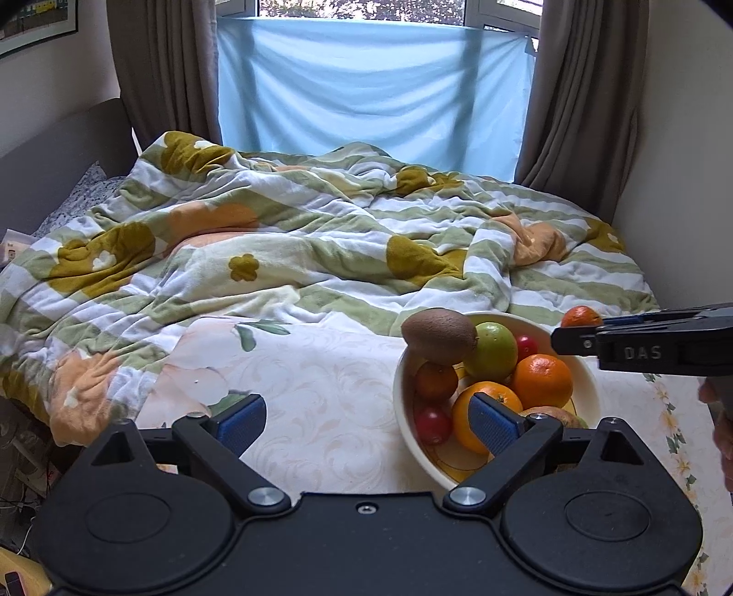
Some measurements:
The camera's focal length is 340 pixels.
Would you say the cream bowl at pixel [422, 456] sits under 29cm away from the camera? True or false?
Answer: true
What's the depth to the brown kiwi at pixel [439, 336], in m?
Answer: It's roughly 0.256m from the lens.
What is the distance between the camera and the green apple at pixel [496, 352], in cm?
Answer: Roughly 27.2cm from the viewpoint.
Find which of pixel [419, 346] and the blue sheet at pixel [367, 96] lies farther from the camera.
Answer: That's the blue sheet at pixel [367, 96].
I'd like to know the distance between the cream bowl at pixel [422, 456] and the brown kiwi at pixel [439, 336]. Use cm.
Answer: Somewhere around 9.0cm.
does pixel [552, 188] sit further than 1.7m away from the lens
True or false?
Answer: false
